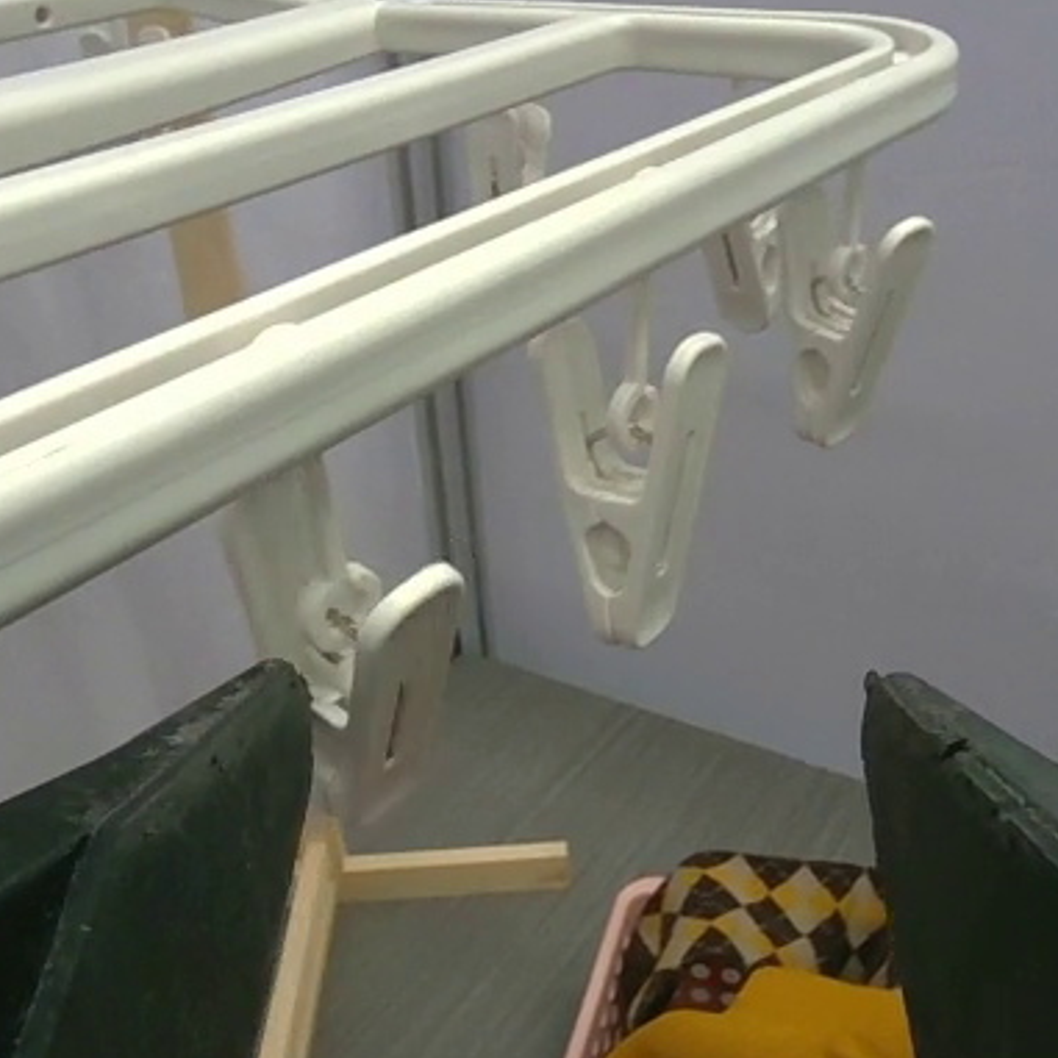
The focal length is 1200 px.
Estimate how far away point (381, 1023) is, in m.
0.599
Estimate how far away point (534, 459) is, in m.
0.822
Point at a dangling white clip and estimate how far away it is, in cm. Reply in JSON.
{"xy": [845, 284], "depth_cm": 24.2}
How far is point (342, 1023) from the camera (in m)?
0.600
